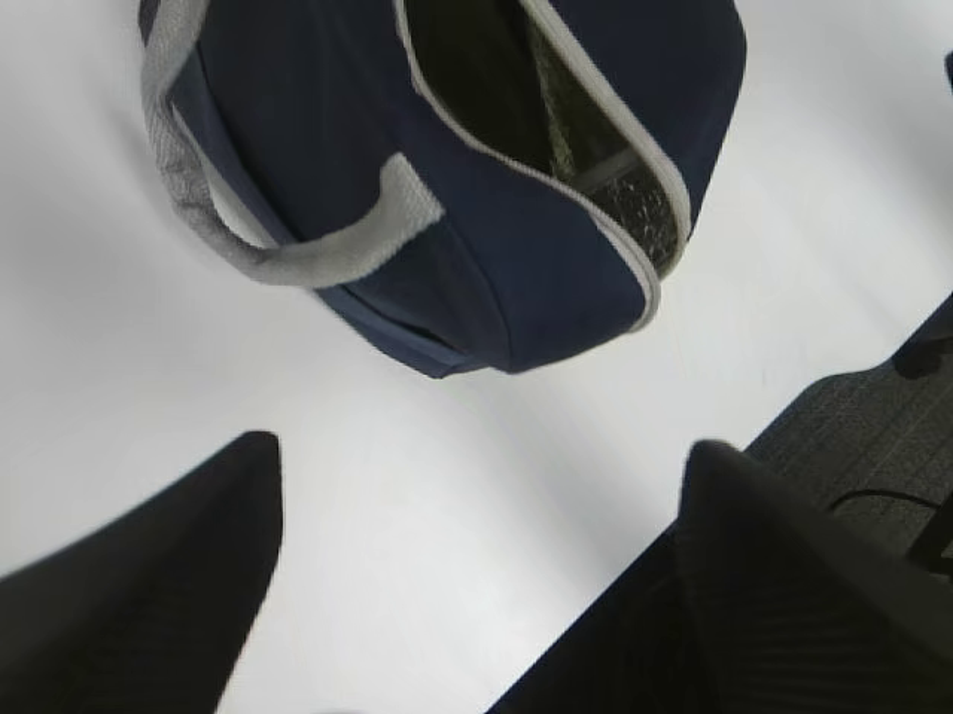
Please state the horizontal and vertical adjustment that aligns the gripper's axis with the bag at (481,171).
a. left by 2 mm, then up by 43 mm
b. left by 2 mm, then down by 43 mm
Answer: a
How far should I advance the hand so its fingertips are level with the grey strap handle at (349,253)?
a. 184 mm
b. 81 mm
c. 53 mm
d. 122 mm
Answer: d
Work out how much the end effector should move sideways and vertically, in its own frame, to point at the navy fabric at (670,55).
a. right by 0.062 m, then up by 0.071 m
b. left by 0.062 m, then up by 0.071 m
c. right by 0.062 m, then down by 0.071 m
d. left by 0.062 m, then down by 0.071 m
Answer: a
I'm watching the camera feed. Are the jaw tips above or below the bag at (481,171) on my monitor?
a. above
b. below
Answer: b
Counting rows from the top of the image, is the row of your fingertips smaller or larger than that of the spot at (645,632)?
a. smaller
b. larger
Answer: a
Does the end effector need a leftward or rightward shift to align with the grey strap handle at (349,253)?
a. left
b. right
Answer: a
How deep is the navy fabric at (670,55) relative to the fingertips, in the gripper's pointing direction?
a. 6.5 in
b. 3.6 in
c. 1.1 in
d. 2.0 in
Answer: a
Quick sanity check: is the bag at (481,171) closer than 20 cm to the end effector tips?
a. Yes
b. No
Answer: a
